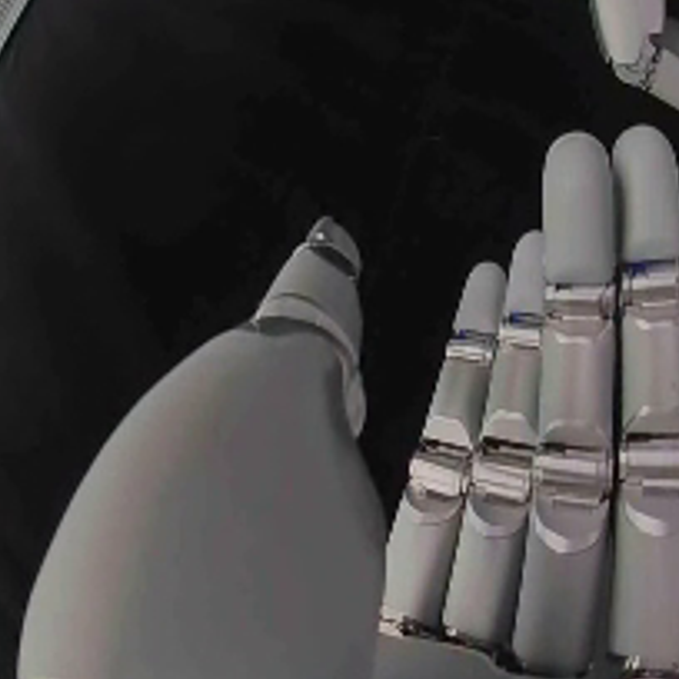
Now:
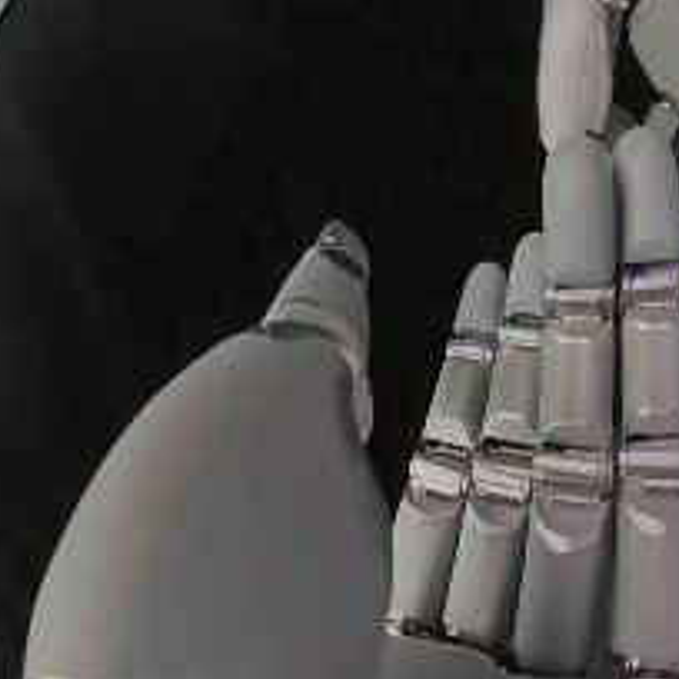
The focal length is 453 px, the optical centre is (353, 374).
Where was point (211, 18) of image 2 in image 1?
[219, 40]
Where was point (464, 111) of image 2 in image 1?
[473, 137]
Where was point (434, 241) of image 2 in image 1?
[443, 269]
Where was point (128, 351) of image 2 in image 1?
[135, 376]
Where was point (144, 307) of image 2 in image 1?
[152, 333]
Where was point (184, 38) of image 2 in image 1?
[192, 60]
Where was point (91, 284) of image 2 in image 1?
[99, 308]
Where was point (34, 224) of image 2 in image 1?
[42, 246]
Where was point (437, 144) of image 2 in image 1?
[446, 171]
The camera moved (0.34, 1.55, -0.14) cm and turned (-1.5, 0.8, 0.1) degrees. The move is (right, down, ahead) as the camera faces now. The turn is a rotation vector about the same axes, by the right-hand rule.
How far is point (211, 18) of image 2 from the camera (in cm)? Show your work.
Same point in image 1: (219, 40)
Lens distortion: too large to triangulate
Depth by eye ≈ 70.4 cm
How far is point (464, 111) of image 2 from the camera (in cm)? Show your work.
Same point in image 1: (473, 137)
Lens distortion: too large to triangulate
Depth by eye ≈ 61.9 cm
